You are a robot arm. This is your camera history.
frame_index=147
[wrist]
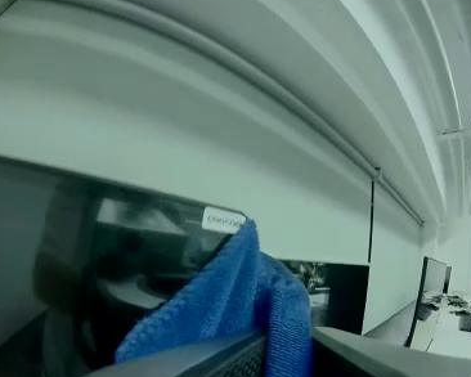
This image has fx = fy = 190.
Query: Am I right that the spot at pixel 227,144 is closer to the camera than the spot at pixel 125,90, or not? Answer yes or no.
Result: no
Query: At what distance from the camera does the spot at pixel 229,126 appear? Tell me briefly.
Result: About 59.9cm.
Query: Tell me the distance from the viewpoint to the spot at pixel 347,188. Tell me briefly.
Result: Roughly 89.0cm from the viewpoint.
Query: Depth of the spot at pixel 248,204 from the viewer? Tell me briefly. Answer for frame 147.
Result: Around 58.3cm.
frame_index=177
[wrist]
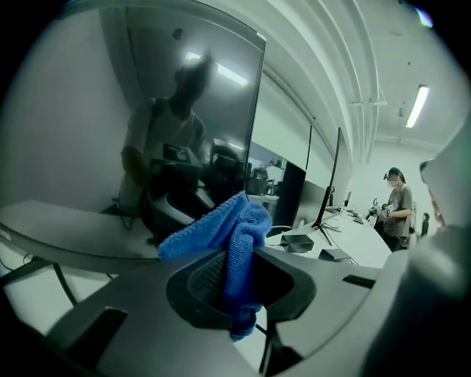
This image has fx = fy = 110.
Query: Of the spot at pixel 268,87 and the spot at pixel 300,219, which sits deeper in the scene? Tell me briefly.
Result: The more distant is the spot at pixel 268,87.
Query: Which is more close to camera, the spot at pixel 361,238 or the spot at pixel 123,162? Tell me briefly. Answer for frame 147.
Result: The spot at pixel 123,162, I think.
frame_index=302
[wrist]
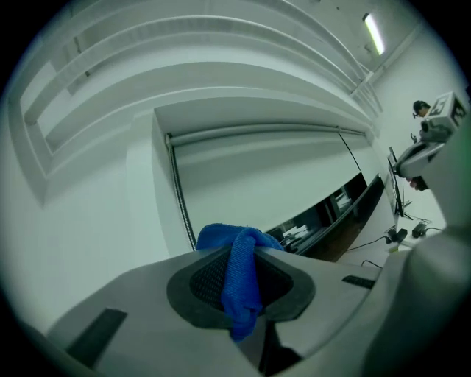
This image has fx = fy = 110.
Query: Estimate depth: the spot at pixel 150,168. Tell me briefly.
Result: About 27.6cm.
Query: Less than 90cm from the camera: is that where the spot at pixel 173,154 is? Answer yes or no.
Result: yes
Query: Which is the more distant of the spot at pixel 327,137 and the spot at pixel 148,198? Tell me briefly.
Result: My answer is the spot at pixel 327,137.
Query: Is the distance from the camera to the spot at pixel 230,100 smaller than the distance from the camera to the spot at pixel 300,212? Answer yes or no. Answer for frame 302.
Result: yes
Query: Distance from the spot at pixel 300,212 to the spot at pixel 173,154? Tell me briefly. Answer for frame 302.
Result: 76.1cm
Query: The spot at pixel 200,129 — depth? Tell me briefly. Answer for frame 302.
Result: I'd say 58.1cm.
